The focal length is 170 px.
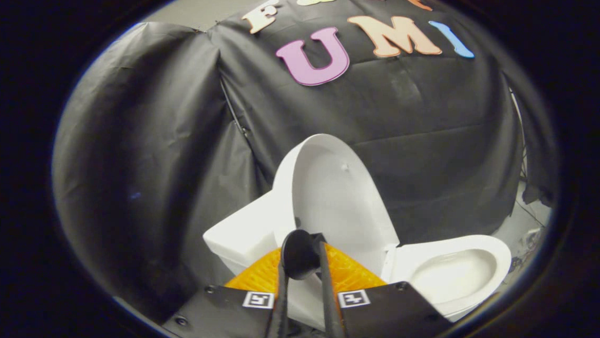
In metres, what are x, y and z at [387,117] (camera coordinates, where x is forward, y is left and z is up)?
(0.567, -0.327, 0.228)

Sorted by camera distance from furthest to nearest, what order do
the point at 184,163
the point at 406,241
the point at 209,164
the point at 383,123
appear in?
the point at 406,241
the point at 383,123
the point at 209,164
the point at 184,163

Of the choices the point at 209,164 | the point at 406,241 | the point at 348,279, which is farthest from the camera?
the point at 406,241

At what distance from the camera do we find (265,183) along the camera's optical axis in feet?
1.934

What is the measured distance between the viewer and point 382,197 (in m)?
0.689

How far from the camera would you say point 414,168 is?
59.2cm

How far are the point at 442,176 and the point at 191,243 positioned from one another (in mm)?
962

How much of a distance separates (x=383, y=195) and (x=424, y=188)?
0.637ft

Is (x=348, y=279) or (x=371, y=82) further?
(x=371, y=82)

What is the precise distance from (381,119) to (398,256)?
54.4 cm

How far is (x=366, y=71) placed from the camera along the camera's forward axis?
52.2 centimetres

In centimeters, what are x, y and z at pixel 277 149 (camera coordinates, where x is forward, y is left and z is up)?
(71.9, 9.4, 9.3)

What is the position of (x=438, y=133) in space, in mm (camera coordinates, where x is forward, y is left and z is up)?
(499, -536, 169)

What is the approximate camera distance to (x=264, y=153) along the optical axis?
2.034 ft

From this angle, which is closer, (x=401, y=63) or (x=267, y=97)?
(x=401, y=63)

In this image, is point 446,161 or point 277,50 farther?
point 277,50

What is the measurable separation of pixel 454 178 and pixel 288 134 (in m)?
0.770

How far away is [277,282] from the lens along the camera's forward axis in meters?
0.079

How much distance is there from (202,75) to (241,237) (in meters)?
0.754

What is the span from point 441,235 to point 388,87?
33.50 inches

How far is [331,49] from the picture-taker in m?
0.521

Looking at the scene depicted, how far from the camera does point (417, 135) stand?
54.2cm

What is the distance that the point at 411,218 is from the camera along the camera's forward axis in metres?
0.661
